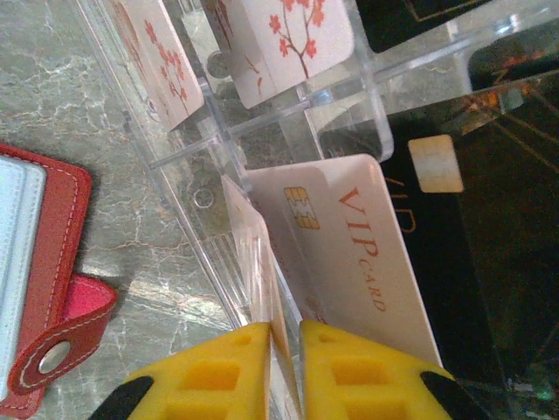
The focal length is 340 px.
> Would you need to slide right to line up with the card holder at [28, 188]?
No
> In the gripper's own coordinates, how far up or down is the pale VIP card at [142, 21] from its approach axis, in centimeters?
Up by 7.7 centimeters
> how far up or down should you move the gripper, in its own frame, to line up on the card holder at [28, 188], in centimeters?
Up by 2.8 centimeters
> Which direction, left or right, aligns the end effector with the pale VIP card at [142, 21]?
Left
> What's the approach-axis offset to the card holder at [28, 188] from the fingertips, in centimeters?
Roughly 3.6 centimeters
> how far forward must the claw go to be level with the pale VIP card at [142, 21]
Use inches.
Roughly 0.9 inches
